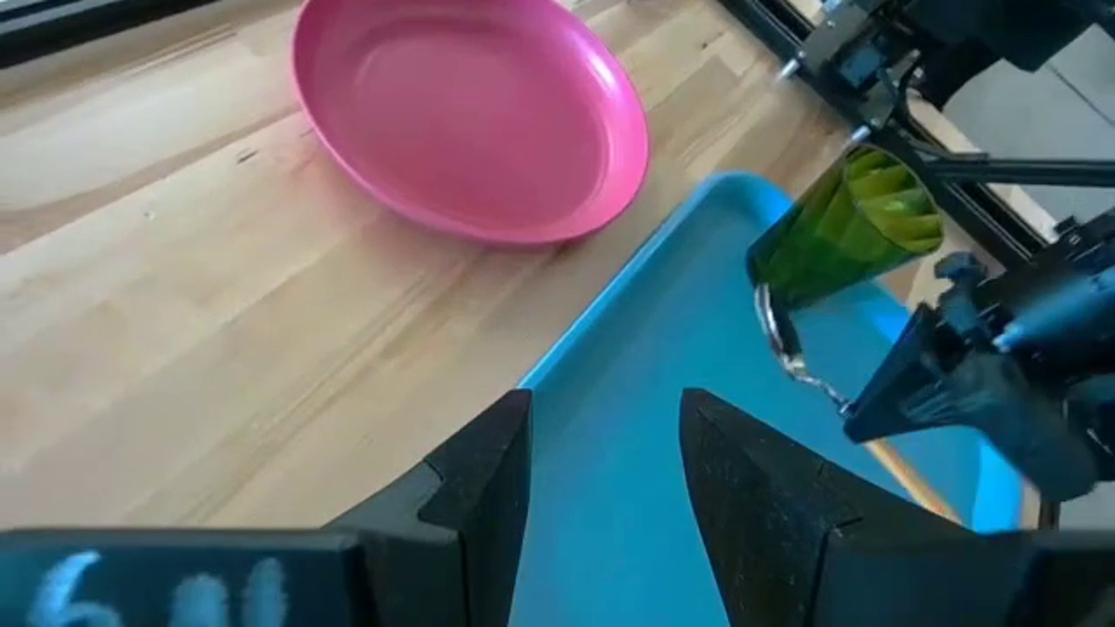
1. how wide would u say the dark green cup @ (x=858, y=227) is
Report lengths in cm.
about 7.6 cm
